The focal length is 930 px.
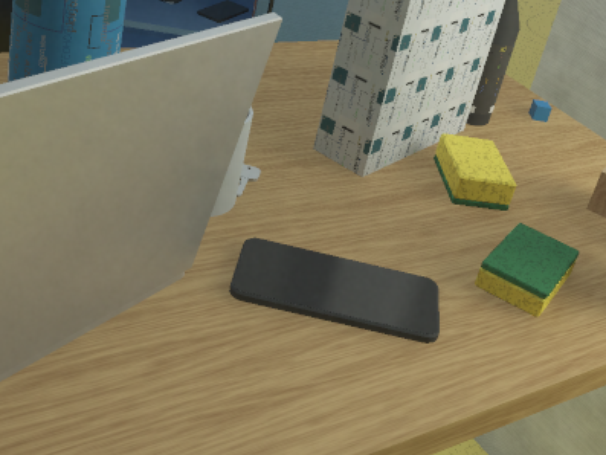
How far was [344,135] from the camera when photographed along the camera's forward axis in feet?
2.867

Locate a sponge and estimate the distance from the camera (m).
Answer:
(527,269), 0.753 m

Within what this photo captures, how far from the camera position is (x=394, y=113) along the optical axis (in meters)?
0.863

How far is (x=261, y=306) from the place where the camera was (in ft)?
2.247

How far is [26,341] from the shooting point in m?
0.568

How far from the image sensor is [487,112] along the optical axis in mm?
1028

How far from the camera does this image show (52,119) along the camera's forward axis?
0.452 m

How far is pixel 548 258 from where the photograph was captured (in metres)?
0.773

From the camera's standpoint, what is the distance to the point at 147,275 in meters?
0.642
